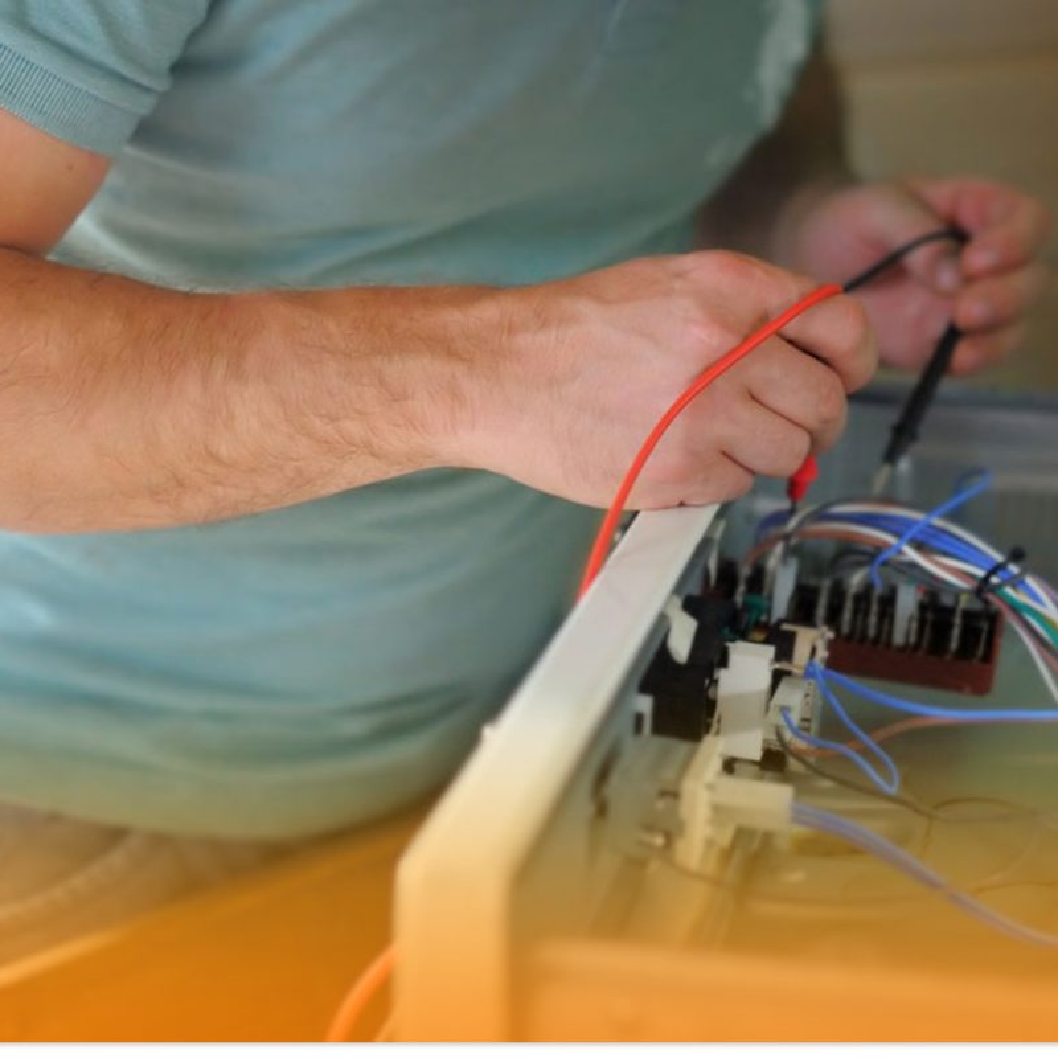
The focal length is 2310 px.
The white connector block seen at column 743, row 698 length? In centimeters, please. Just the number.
3.8
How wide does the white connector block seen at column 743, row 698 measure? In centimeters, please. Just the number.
1.6
